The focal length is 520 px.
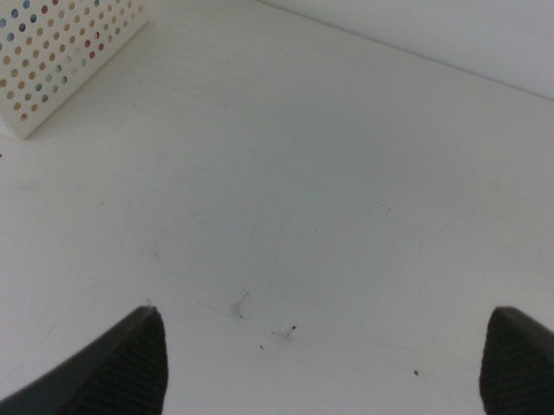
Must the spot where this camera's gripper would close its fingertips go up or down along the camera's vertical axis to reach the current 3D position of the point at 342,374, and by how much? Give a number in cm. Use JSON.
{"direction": "down", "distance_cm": 9.7}

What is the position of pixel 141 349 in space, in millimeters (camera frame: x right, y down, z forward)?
(-27, 28, 104)

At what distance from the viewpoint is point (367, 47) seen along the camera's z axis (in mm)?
635

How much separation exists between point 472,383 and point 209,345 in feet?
0.677

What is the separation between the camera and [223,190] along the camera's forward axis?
1.690 ft

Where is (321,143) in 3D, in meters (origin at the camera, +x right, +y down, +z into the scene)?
(0.047, -0.067, 0.546)

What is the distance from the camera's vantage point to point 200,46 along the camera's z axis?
0.650 m

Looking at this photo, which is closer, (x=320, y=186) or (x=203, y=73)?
(x=320, y=186)

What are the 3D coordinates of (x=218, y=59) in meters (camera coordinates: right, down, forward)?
(-0.070, -0.179, 0.634)

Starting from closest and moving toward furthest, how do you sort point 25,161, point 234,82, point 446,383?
point 446,383
point 25,161
point 234,82

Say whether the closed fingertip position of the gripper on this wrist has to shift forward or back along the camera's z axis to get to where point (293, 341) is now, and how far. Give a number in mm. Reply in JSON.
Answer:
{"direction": "forward", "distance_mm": 302}

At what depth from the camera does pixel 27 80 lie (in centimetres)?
53.0

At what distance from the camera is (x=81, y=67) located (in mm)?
597

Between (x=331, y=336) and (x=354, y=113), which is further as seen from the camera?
(x=354, y=113)

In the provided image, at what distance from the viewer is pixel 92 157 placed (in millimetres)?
547

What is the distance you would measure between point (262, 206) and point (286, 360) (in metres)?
0.152

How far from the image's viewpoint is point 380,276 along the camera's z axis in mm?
452

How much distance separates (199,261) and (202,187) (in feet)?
0.279

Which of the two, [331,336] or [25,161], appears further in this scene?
[25,161]

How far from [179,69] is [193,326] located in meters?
0.330

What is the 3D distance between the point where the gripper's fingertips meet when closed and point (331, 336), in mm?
314

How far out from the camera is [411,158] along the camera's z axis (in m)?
0.530

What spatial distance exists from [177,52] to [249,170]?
21.4 centimetres

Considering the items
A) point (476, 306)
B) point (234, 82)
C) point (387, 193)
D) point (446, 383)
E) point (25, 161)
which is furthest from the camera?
point (234, 82)

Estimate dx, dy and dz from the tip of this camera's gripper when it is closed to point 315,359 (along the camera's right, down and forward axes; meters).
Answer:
(0.021, 0.087, 0.293)

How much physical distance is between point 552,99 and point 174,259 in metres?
0.438

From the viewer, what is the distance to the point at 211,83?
0.609m
